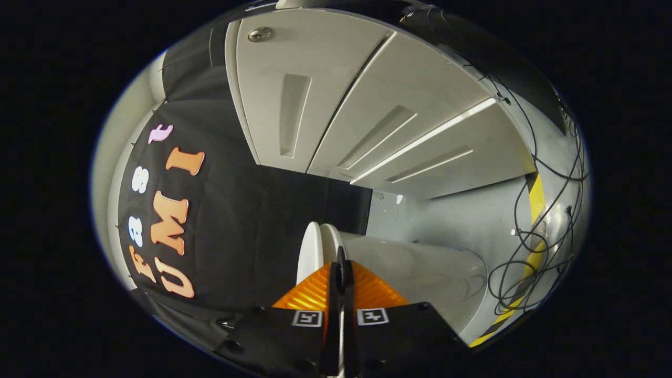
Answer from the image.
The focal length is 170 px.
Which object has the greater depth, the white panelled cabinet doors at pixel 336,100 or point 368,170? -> Point 368,170.
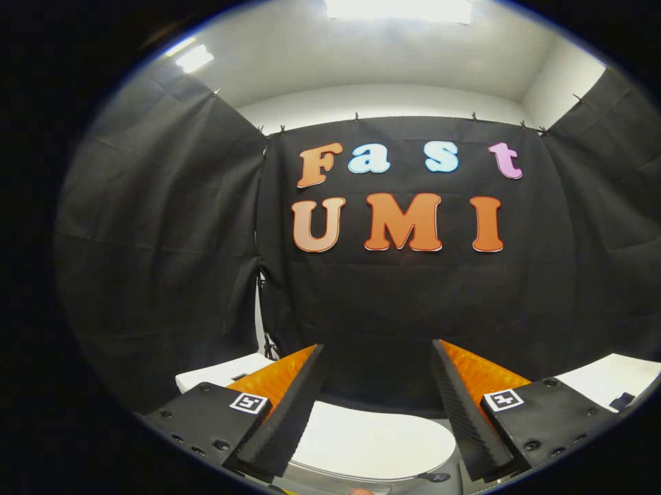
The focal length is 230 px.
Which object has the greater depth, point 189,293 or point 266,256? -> Point 266,256.
